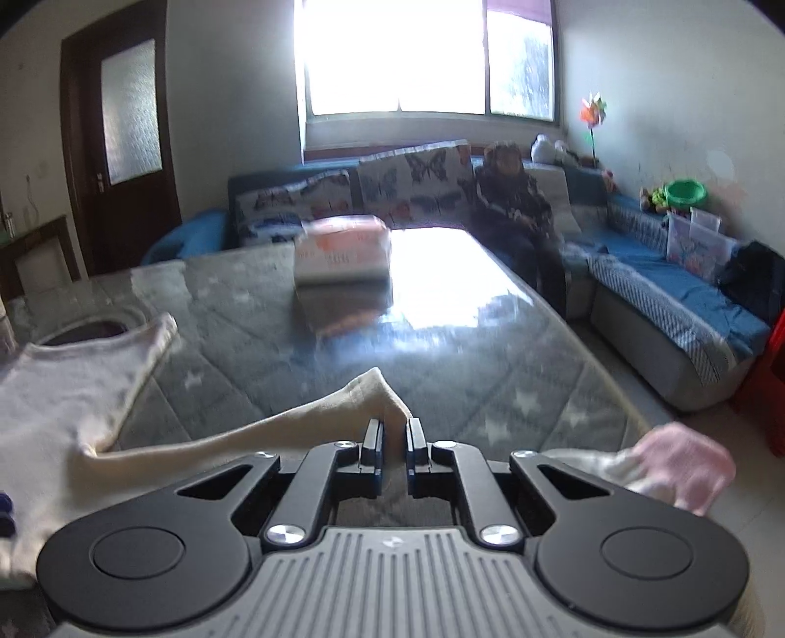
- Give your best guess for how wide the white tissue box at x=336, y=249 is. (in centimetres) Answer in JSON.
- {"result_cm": 11.8}
